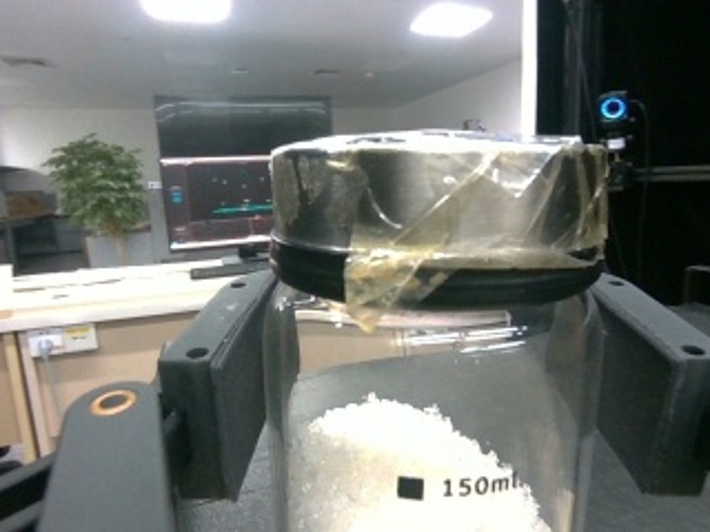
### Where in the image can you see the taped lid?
435,209

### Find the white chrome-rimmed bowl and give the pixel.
This image doesn't seem to have a white chrome-rimmed bowl in it.

